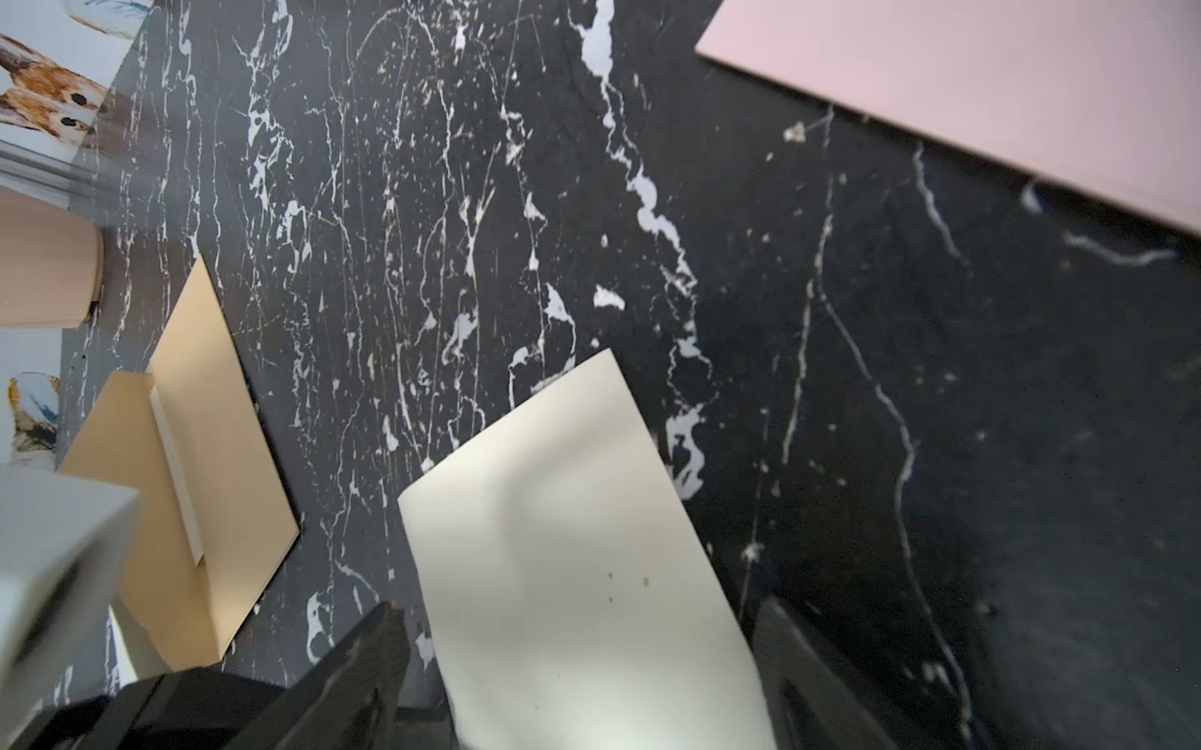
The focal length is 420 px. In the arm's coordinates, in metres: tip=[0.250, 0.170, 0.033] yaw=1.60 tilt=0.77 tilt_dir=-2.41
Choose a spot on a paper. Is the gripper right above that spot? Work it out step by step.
Paper: at (590, 647)
Going straight down, the gripper lands at: (629, 586)
Error right in the image: about -0.012 m
Error up in the image: about -0.017 m
Image right, in the arm's axes = (cos(yaw), sin(yaw)) = (cos(1.60), sin(1.60)) = (-0.029, 1.000)
Image up, in the arm's axes = (-sin(yaw), cos(yaw)) = (-1.000, -0.029)
Move = error right * image right + error up * image up = -0.012 * (-0.029, 1.000) + (-0.017) * (-1.000, -0.029) = (0.017, -0.012) m
New position = tip + move = (0.250, 0.170) + (0.017, -0.012) = (0.267, 0.158) m
Length of the move = sqrt(0.017^2 + (-0.012)^2) = 0.021 m
Lined up (within 0.02 m)? 0.021 >= 0.02, so no
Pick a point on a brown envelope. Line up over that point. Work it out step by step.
Brown envelope: at (189, 602)
Going straight down, the gripper lands at: (629, 586)
Error right in the image: about -0.270 m
Error up in the image: about -0.055 m
Image right, in the arm's axes = (cos(yaw), sin(yaw)) = (cos(1.60), sin(1.60)) = (-0.029, 1.000)
Image up, in the arm's axes = (-sin(yaw), cos(yaw)) = (-1.000, -0.029)
Move = error right * image right + error up * image up = -0.270 * (-0.029, 1.000) + (-0.055) * (-1.000, -0.029) = (0.063, -0.268) m
New position = tip + move = (0.250, 0.170) + (0.063, -0.268) = (0.313, -0.098) m
Length of the move = sqrt(0.063^2 + (-0.268)^2) = 0.275 m
Lined up before moving (within 0.02 m)? 0.275 >= 0.02, so no
